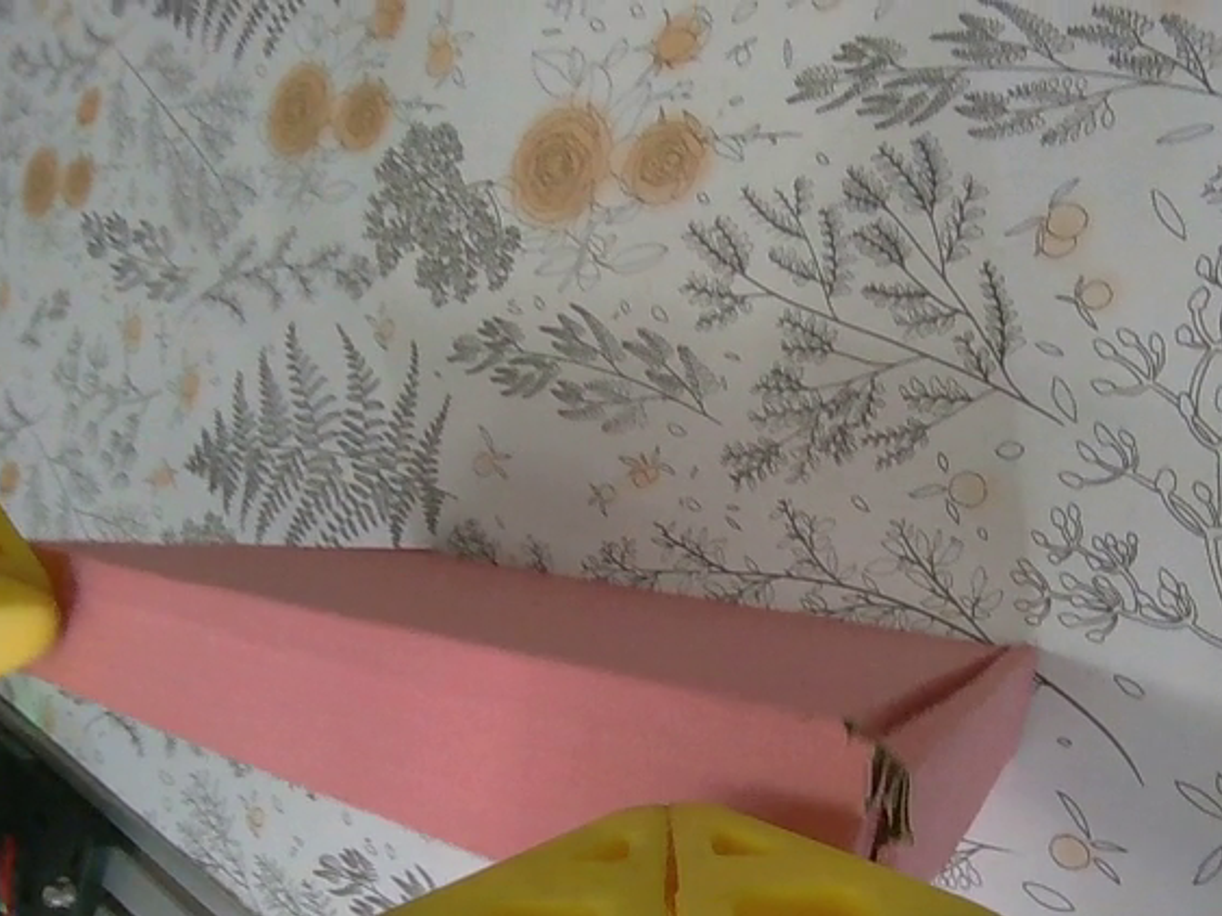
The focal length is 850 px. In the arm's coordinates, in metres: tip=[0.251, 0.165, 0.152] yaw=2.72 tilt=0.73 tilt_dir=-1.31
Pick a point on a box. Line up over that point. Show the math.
Box: pixel (502, 695)
Spot straight below the gripper: (935, 709)
Offset right in the image ≈ -0.028 m
Offset up in the image ≈ 0.015 m
Image right, in the arm's axes = (cos(yaw), sin(yaw)) = (cos(2.72), sin(2.72)) = (-0.912, 0.409)
Image up, in the arm's axes = (-sin(yaw), cos(yaw)) = (-0.409, -0.912)
Move = offset right * image right + offset up * image up = -0.028 * (-0.912, 0.409) + 0.015 * (-0.409, -0.912) = (0.019, -0.025) m
New position = tip + move = (0.251, 0.165) + (0.019, -0.025) = (0.270, 0.140) m
Distance to move = sqrt(0.019^2 + (-0.025)^2) = 0.031 m
Lined up to begin with (within 0.02 m)? 0.031 >= 0.02, so no
